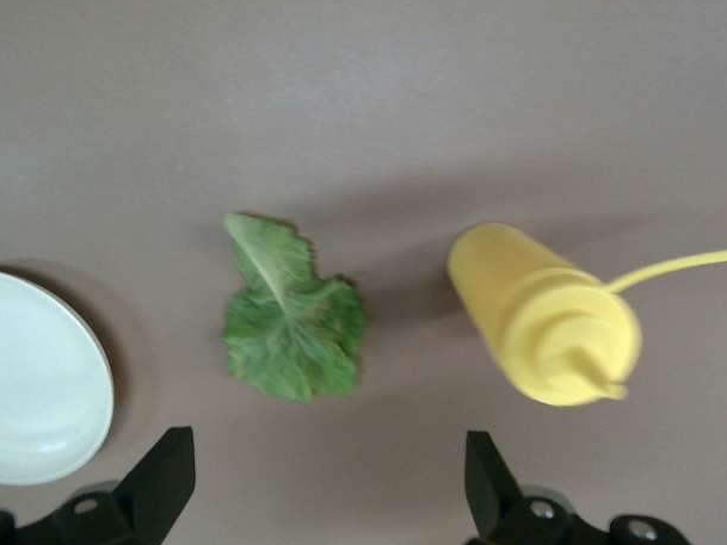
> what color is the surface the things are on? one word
grey
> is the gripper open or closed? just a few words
it's open
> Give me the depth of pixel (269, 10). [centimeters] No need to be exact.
about 32 centimeters
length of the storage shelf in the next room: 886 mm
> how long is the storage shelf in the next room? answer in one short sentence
the storage shelf is 886 mm long.
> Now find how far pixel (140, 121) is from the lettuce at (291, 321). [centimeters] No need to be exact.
about 19 centimeters
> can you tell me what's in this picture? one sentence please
a green leaf lies on a plain greyish surface between a white round dish and a yellow squeeze bottle, with two black gripper fingers at the bottom edge.
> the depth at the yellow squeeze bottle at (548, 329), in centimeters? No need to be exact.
about 20 centimeters
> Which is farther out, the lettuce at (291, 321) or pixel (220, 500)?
pixel (220, 500)
